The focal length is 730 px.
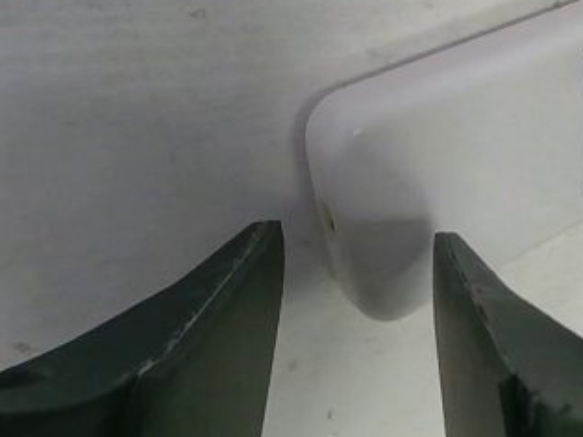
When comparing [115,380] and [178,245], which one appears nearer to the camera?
[115,380]

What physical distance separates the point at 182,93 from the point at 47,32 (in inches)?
1.02

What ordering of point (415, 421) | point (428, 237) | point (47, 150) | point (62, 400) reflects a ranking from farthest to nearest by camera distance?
point (415, 421) → point (428, 237) → point (47, 150) → point (62, 400)

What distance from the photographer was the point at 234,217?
0.155 meters

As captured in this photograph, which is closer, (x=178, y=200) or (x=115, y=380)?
(x=115, y=380)

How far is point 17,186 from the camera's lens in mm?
134

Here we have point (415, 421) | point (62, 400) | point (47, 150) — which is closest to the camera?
point (62, 400)

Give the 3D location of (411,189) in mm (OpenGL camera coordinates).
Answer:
(25, 6, -148)

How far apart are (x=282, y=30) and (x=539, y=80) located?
0.185 ft

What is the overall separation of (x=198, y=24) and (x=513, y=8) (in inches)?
2.95

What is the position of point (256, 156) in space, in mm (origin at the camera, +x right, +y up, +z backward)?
(-7, 13, -151)

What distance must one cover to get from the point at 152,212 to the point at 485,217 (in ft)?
0.234

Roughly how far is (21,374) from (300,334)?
100 mm

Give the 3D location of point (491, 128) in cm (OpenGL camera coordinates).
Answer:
(4.2, 1.9, -15.0)

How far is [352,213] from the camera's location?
0.475ft

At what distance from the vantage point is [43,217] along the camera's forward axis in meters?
0.139

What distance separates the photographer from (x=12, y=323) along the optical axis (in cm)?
14.5

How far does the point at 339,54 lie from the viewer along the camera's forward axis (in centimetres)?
14.9

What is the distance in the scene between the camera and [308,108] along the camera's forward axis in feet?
0.496

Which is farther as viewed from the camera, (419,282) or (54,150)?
(419,282)

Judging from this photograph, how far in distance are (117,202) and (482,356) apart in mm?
82

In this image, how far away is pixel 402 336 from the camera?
0.190 metres

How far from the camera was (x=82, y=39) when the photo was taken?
0.128 meters
